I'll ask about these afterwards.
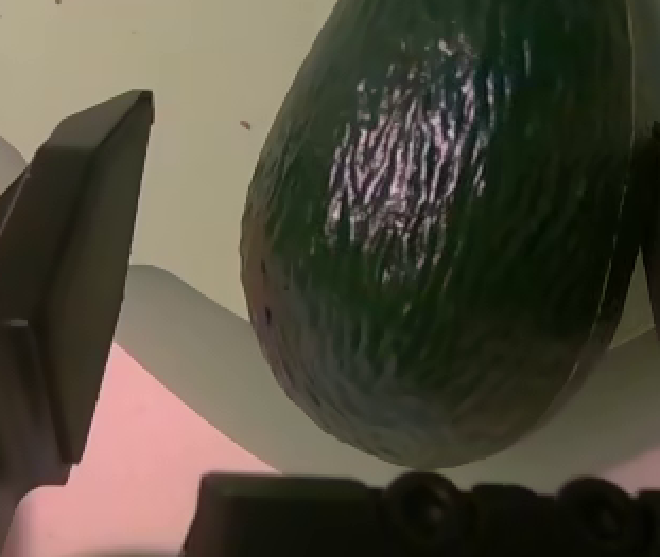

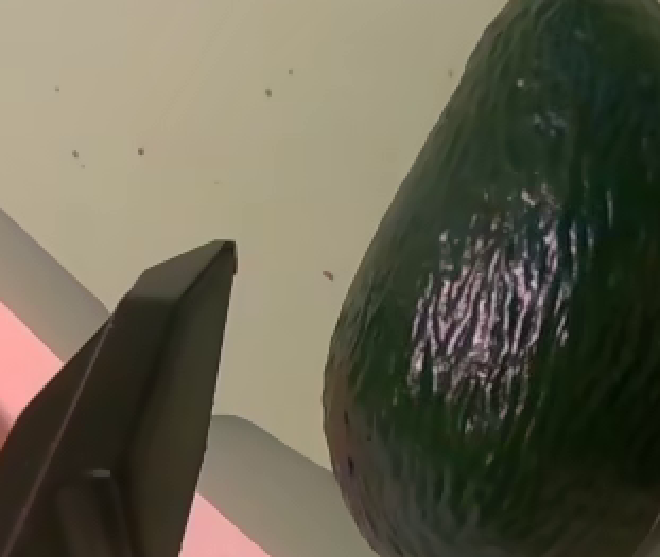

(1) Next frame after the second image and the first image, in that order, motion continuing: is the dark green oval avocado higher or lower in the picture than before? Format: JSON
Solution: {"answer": "higher"}
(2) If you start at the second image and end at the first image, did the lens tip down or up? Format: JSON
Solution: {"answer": "down"}
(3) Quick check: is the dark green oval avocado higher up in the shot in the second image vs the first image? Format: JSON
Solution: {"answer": "no"}
